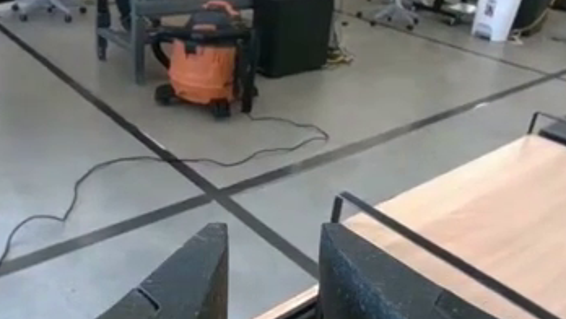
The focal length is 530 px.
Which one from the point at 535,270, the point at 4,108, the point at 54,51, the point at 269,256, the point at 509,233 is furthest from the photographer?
the point at 54,51

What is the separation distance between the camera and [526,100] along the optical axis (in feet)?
13.889

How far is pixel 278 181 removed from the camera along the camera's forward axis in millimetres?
2645

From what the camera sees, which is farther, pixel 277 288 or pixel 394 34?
pixel 394 34

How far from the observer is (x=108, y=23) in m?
3.945

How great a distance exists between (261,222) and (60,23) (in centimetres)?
356.9

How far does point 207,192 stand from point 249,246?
44.1 cm

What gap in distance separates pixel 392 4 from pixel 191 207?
443.0cm

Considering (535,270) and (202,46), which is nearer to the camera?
(535,270)

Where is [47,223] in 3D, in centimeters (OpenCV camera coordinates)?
(-96.2, 26.3, 207.1)

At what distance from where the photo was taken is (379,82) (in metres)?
4.237

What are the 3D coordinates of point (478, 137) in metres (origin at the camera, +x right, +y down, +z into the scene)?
(1.220, -0.140, 3.436)

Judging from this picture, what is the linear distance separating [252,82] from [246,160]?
78.7 centimetres

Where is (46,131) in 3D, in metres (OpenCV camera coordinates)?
(-1.318, -0.159, 2.813)

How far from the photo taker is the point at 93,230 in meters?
2.081

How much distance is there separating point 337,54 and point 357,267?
4.615 meters

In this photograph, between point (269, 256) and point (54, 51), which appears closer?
point (269, 256)

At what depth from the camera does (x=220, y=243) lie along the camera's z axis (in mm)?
93

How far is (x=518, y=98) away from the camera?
13.951 ft

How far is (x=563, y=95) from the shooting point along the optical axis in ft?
14.583

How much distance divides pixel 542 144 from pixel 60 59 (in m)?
3.818

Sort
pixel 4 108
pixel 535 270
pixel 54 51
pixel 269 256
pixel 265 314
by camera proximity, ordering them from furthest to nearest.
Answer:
pixel 54 51 > pixel 4 108 > pixel 269 256 > pixel 265 314 > pixel 535 270

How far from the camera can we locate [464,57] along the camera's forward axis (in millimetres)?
5117
